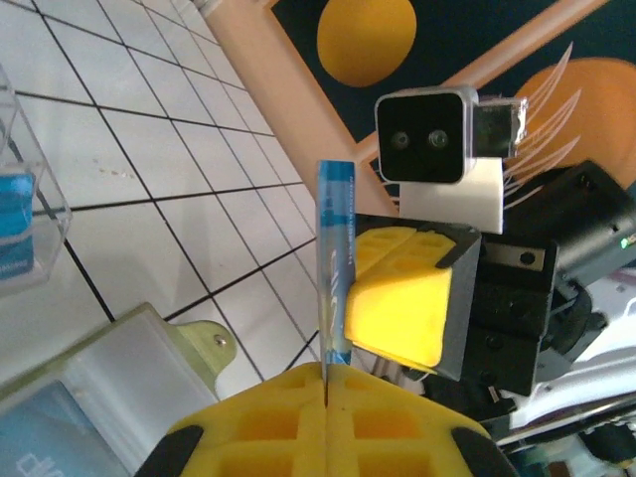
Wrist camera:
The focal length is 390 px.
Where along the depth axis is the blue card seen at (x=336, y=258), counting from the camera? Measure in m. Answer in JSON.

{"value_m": 0.112}

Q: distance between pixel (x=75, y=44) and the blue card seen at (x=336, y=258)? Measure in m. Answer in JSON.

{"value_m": 0.400}

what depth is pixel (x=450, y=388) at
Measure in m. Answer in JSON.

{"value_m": 0.402}

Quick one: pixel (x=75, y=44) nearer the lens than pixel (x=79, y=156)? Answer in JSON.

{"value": false}

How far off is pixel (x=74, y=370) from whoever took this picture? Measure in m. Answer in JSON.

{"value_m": 0.209}

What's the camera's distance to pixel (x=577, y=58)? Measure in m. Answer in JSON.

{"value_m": 0.583}

